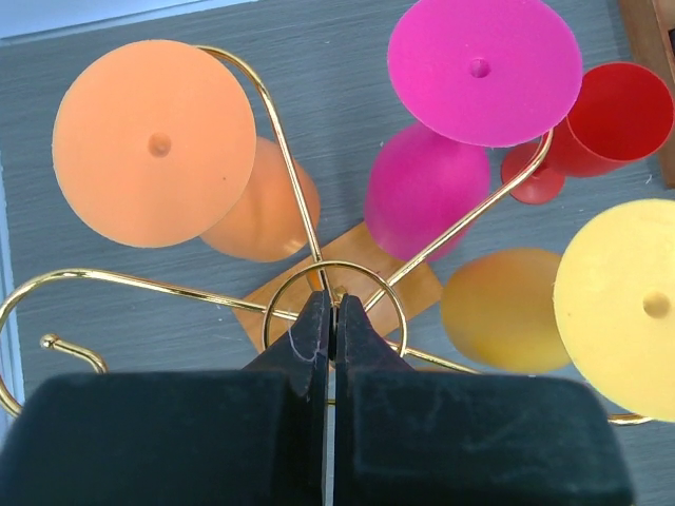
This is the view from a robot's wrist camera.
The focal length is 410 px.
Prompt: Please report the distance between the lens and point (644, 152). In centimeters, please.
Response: 33.0 centimeters

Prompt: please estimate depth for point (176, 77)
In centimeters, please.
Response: 14.8 centimeters

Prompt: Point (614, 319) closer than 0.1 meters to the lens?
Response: no

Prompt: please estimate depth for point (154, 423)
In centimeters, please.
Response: 3.2 centimeters

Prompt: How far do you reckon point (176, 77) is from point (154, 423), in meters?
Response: 0.146 meters

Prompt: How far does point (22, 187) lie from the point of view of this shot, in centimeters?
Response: 50.4 centimeters

